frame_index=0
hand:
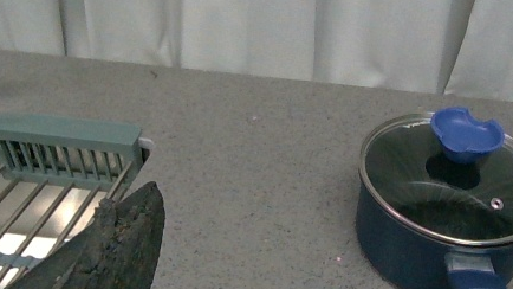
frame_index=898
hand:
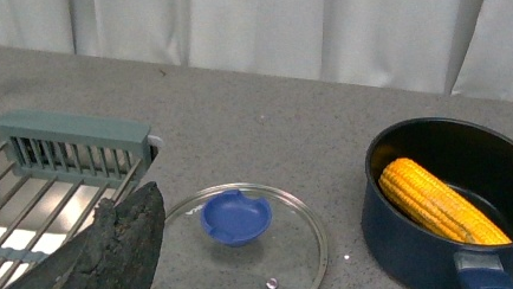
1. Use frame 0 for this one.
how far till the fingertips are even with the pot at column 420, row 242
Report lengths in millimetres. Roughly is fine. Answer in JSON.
{"estimate_mm": 192}
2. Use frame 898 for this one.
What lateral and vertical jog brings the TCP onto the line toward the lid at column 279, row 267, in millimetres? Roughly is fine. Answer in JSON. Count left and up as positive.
{"left_mm": 40, "up_mm": -267}
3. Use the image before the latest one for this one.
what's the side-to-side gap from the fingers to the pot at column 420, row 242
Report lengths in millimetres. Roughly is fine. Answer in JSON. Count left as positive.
{"left_mm": -75}
